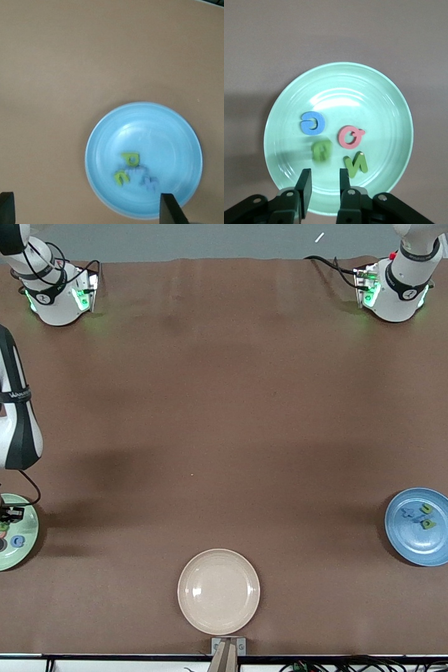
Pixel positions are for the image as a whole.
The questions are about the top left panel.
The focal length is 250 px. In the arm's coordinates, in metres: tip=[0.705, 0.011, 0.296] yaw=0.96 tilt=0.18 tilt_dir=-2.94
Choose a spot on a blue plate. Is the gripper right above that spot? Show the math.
Blue plate: pixel (170, 130)
Spot straight below the gripper: (118, 153)
Gap right in the image ≈ 0.093 m
Gap up in the image ≈ 0.040 m
Image right, in the arm's axes = (cos(yaw), sin(yaw)) = (cos(0.96), sin(0.96)) = (0.574, 0.819)
Image up, in the arm's axes = (-sin(yaw), cos(yaw)) = (-0.819, 0.574)
Move = gap right · image right + gap up · image up = 0.093 · (0.574, 0.819) + 0.040 · (-0.819, 0.574) = (0.021, 0.099) m
New position = tip + move = (0.705, 0.011) + (0.021, 0.099) = (0.726, 0.110) m
Length of the move = √(0.021² + 0.099²) = 0.101 m
Lined up (within 0.02 m)? 0.101 ≥ 0.02, so no
